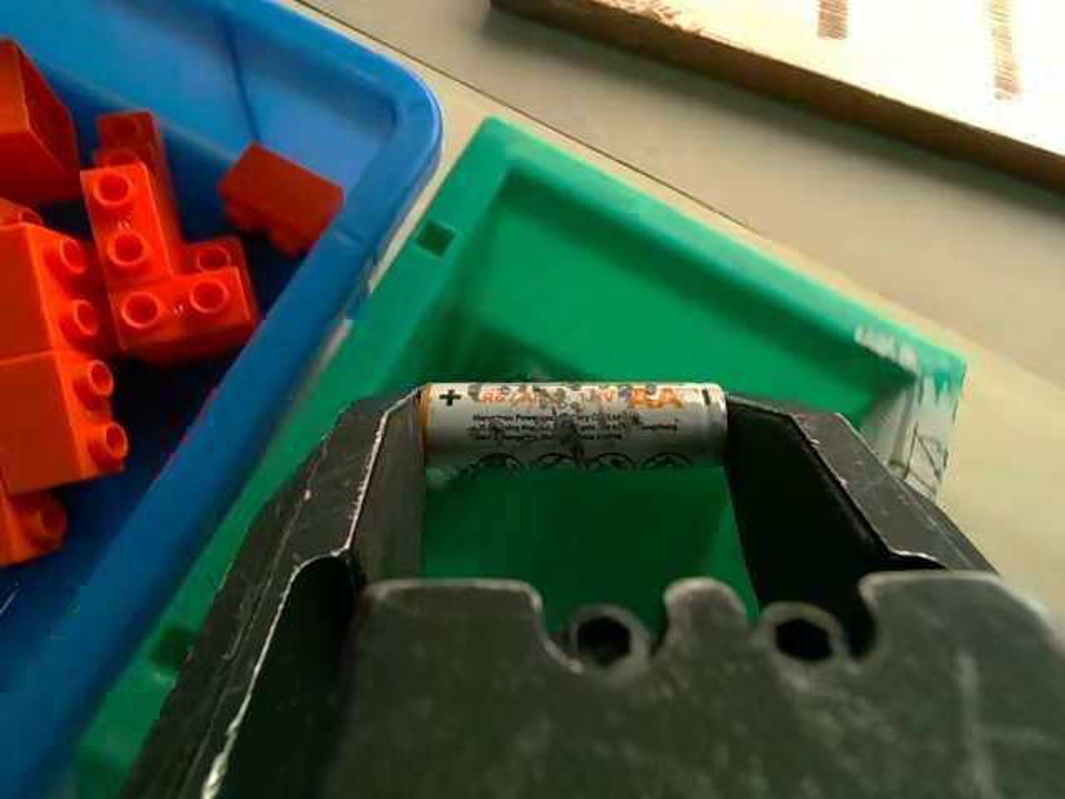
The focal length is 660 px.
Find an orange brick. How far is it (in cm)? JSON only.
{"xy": [60, 436], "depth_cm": 14.3}
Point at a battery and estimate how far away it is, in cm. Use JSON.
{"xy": [483, 425], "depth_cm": 10.0}
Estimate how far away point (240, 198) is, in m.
0.180
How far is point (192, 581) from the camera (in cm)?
10.7
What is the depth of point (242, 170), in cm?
18.2
